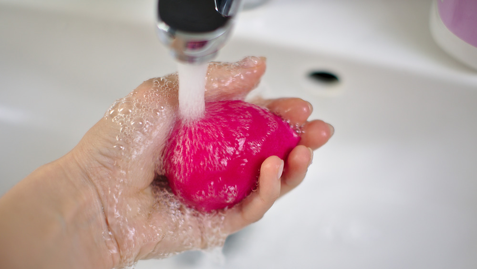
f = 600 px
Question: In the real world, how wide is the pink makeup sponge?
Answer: 2.0 inches

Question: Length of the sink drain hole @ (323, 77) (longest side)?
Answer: 0.8 inches

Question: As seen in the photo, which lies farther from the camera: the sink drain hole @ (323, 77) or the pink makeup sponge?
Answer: the sink drain hole

